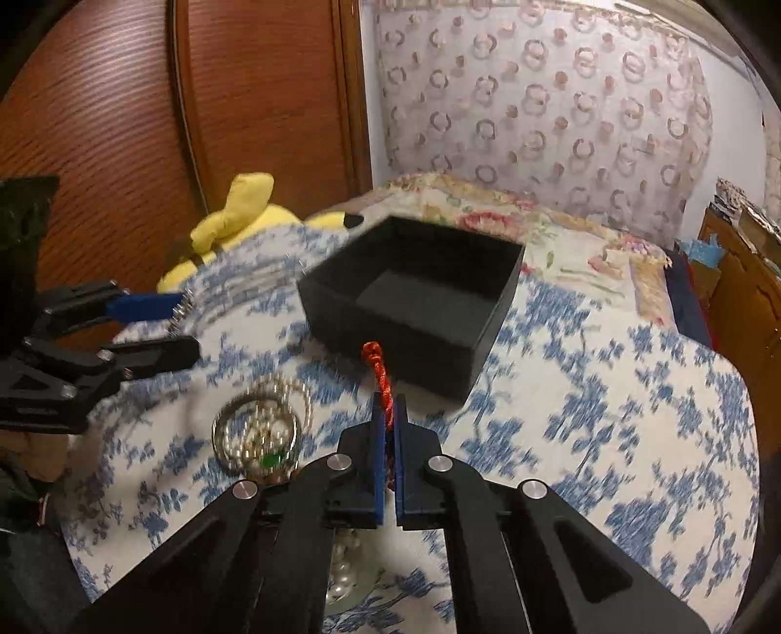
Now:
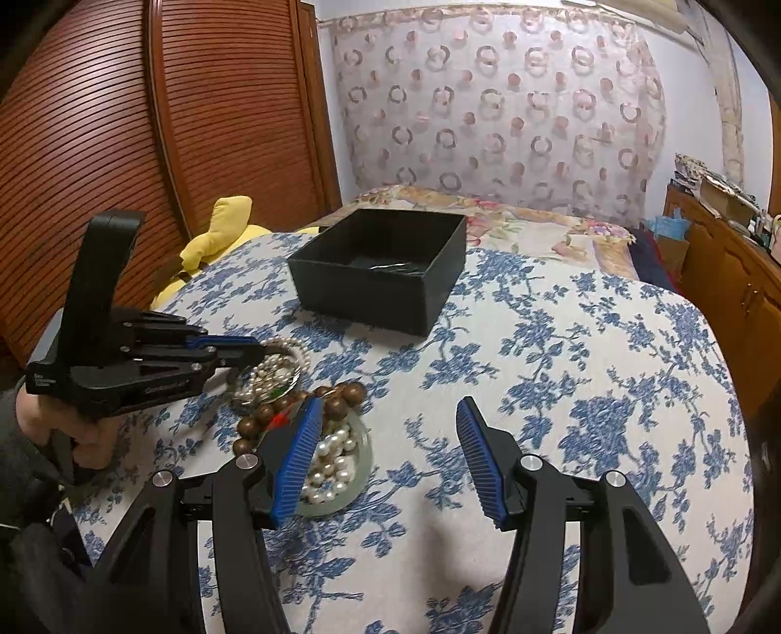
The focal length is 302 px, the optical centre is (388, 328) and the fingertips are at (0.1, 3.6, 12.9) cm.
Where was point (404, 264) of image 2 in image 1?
[445, 307]
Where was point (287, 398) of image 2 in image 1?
[281, 474]
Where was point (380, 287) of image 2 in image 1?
[413, 345]
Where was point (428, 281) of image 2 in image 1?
[478, 350]
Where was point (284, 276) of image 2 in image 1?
[296, 285]
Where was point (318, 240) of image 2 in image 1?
[340, 258]
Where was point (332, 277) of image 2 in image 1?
[352, 316]
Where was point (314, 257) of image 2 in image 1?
[333, 284]
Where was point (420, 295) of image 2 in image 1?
[466, 362]
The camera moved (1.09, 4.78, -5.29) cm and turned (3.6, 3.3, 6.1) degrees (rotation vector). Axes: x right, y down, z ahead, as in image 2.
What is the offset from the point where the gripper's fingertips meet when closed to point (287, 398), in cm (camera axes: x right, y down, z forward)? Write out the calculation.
In image 1: (281, 474)
Lens distortion: too large to triangulate
Depth by eye: about 18.6 cm
Right of the camera: about -6.6 cm
Down from the camera: about 4.6 cm
From the fingertips = (right, down, depth) - fingertips = (-6.6, 4.6, 18.6) - (0.1, 3.6, 12.9) = (-6.7, 1.0, 5.7) cm
Would closing now pinch that exact spot? no
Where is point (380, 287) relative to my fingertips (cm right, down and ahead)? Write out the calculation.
In image 1: (413, 345)
Lens distortion: small
Corrected for the turn = (413, 345) rotated by (-3.6, -3.3, -6.1) degrees = (398, 362)
Disparity in y = 362 - 287 = 75 px
Pixels from centre = 362 - 328 = 34 px
Depth = (focal length * move down - pixels from centre * move ahead) / disparity = (302 * 4.78 - 34 * (-5.29)) / 75 = (1443.56 - (-179.86)) / 75 = 1623.42 / 75 = 21.6 cm
Right of the camera = (x - centre x) * depth / focal length = (380 - 388) * 21.6 / 302 = -0.6 cm
Down from the camera = (y - centre y) * depth / focal length = (287 - 328) * 21.6 / 302 = -2.9 cm
From the fingertips = (right, down, depth) - fingertips = (-0.6, -2.9, 21.6) - (0.1, 3.6, 12.9) = (-0.7, -6.5, 8.7) cm
Would closing now pinch that exact spot? no
